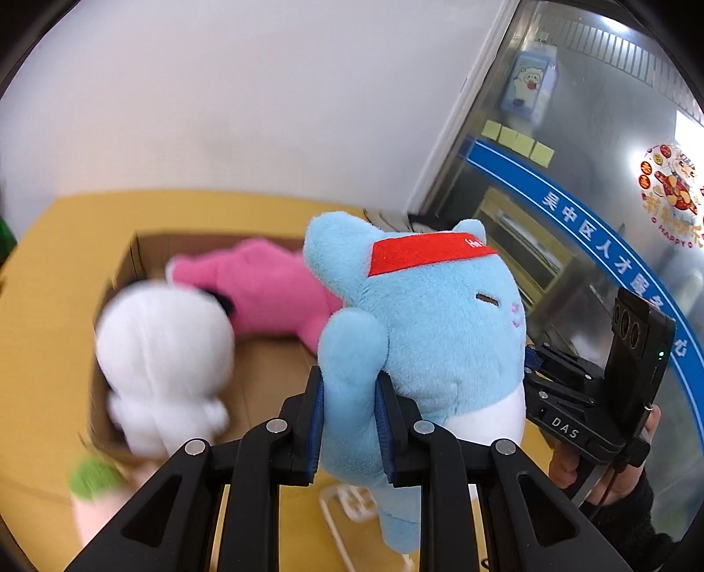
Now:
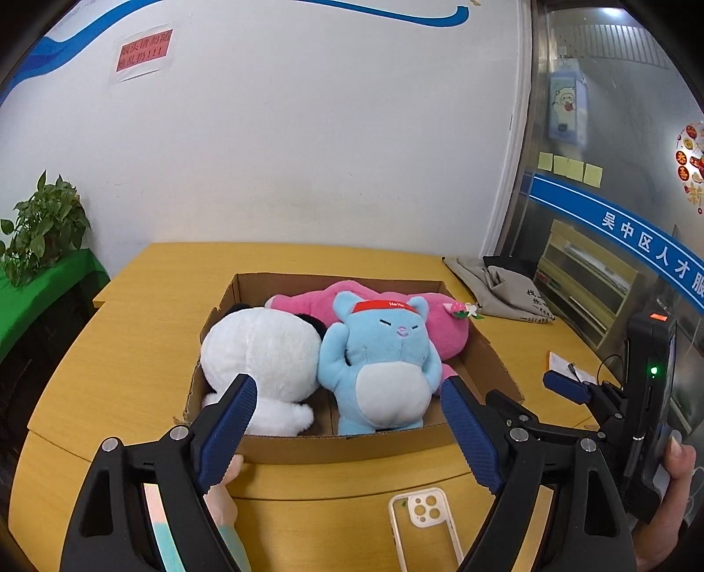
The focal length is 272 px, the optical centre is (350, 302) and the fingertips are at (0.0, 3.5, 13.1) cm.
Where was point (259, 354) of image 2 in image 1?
[158, 348]
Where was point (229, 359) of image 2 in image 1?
[124, 355]
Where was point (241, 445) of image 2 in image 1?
[157, 459]
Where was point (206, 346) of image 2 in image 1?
[99, 338]
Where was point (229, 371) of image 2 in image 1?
[126, 370]
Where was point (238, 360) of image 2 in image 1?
[135, 357]
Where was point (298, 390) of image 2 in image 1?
[207, 385]
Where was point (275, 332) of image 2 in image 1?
[174, 320]
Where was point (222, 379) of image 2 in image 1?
[121, 380]
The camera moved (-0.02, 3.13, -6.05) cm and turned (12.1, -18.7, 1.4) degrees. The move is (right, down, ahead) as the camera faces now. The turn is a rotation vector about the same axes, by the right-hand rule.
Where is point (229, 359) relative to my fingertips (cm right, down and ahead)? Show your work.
Same point in image 1: (124, 355)
Lens distortion: too large to triangulate
Depth ≈ 27.4 cm
Right of the camera ≈ -13.4 cm
Down from the camera ≈ 6.2 cm
From the fingertips = (right, down, depth) − fingertips = (-13.4, 6.2, 27.4) − (0.0, 3.5, 13.1) = (-13.4, 2.7, 14.3) cm
Between the fingers? no
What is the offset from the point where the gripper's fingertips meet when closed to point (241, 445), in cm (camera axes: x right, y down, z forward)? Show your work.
Same point in image 1: (157, 459)
Lens distortion: too large to triangulate
Depth ≈ 24.4 cm
Right of the camera ≈ -11.6 cm
Down from the camera ≈ 15.3 cm
From the fingertips = (right, down, depth) − fingertips = (-11.6, 15.3, 24.4) − (0.0, 3.5, 13.1) = (-11.6, 11.8, 11.3) cm
Between the fingers? no
